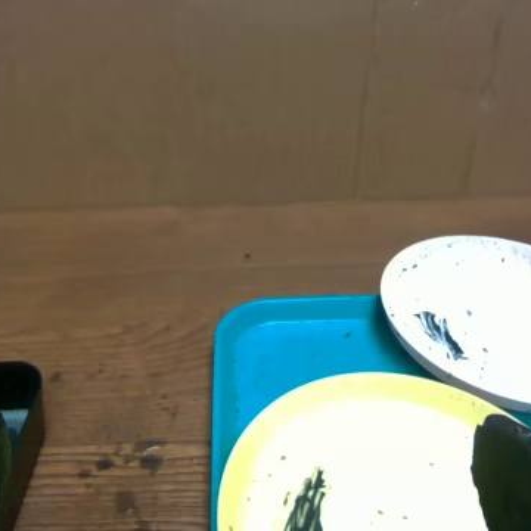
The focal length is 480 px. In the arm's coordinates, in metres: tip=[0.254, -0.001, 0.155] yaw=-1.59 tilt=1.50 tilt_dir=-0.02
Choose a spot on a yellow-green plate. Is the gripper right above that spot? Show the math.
Yellow-green plate: at (388, 457)
Going straight down, the gripper lands: below the image
Offset right in the image ≈ 0.085 m
Offset up in the image ≈ 0.118 m
Image right, in the arm's axes = (cos(yaw), sin(yaw)) = (cos(-1.59), sin(-1.59)) = (-0.019, -1.000)
Image up, in the arm's axes = (-sin(yaw), cos(yaw)) = (1.000, -0.019)
Move = offset right × image right + offset up × image up = 0.085 × (-0.019, -1.000) + 0.118 × (1.000, -0.019) = (0.116, -0.087) m
Goal = tip + move = (0.254, -0.001) + (0.116, -0.087) = (0.370, -0.088) m
Distance to move = √(0.116² + (-0.087)²) = 0.145 m
Lined up (within 0.02 m)? 0.145 ≥ 0.02, so no
